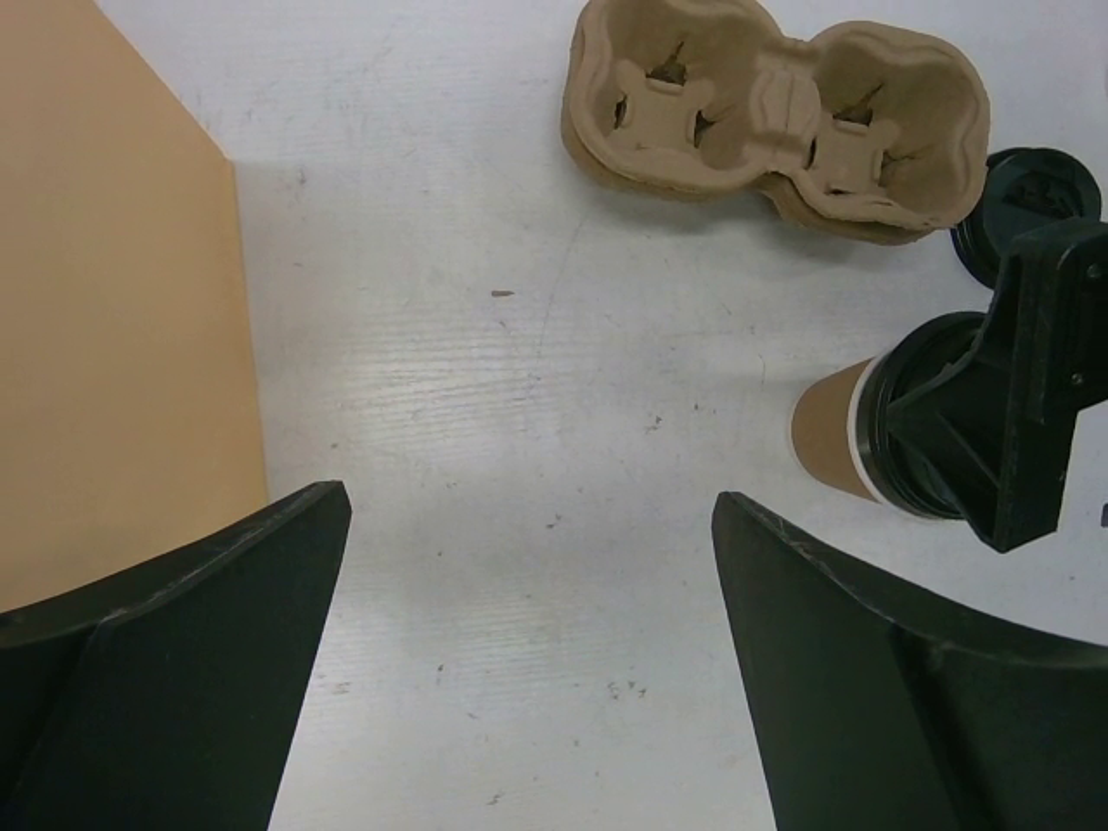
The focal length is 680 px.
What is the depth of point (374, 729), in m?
0.37
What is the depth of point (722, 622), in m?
0.39
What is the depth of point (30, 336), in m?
0.18
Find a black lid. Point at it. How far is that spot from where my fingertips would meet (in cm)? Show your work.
Where the fingertips would meet: pixel (527, 501), depth: about 14.9 cm
Black lid: pixel (1036, 189), depth: about 40.4 cm
Ahead = object depth - fingertip depth = 40.4 - 14.9 = 25.5 cm
Right of the fingertips: about 29.7 cm
Down from the fingertips: about -15.8 cm
Distance = sqrt(ahead^2 + right^2 + down^2) = sqrt(25.5^2 + 29.7^2 + (-15.8)^2) = 42.2 cm
